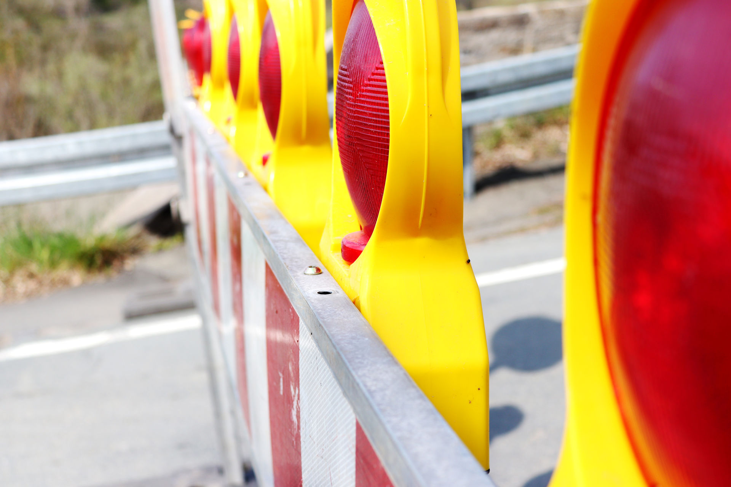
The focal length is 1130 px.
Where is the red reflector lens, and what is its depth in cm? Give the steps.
Pixel: (270, 74)
Edge pixels: (267, 13), (272, 136)
Apparent span = √((272 - 267)² + (136 - 13)²) = 123 px
Actual span ≈ 18.0 cm
Distance from the camera = focal length · actual span / apparent span = 1130 · 18.0 / 123 = 165.4 cm
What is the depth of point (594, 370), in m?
1.263
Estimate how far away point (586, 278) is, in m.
1.261
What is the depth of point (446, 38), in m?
1.365
